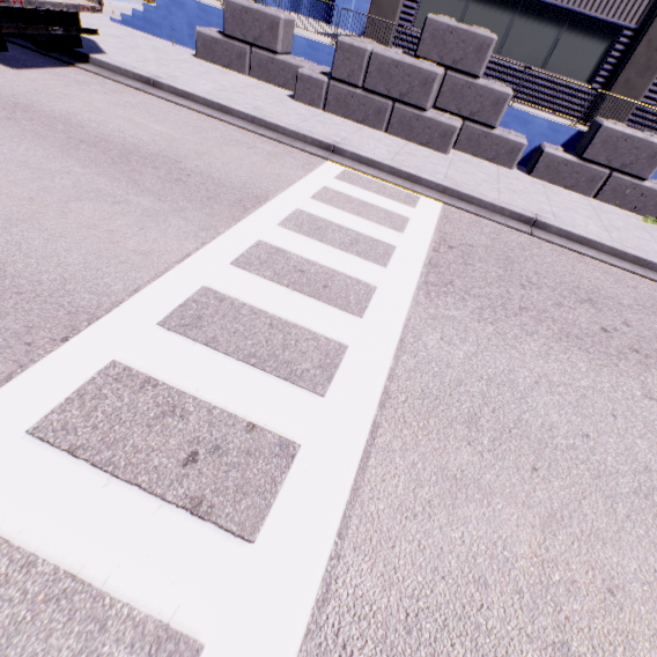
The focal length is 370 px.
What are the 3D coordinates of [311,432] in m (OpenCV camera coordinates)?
(-0.15, 0.92, 3.30)

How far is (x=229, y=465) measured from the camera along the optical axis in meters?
2.92

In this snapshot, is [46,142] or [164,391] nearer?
[164,391]

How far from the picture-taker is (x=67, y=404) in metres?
3.00

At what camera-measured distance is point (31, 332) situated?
11.2 feet

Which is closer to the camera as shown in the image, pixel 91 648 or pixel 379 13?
pixel 91 648

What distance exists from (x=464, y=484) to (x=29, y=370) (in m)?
3.84

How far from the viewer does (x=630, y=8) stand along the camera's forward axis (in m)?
10.4

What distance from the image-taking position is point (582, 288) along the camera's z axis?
22.3 feet

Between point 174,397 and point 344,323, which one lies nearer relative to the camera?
point 174,397

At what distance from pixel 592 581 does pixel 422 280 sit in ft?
13.1

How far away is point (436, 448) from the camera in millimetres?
3463

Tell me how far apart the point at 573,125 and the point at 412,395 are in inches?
459

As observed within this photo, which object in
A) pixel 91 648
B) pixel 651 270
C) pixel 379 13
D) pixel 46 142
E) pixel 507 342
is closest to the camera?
pixel 91 648

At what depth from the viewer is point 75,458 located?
2708 mm

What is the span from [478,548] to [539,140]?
41.4 feet

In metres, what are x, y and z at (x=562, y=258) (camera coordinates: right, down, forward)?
(4.91, -1.46, 7.66)

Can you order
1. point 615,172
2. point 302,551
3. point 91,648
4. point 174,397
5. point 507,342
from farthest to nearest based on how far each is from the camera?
point 615,172
point 507,342
point 174,397
point 302,551
point 91,648

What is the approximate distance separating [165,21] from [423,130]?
1015cm

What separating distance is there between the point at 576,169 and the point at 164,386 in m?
12.5

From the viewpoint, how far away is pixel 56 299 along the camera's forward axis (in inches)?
149

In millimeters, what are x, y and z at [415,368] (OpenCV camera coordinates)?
(1002, 457, 4205)

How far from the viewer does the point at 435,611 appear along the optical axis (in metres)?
2.49
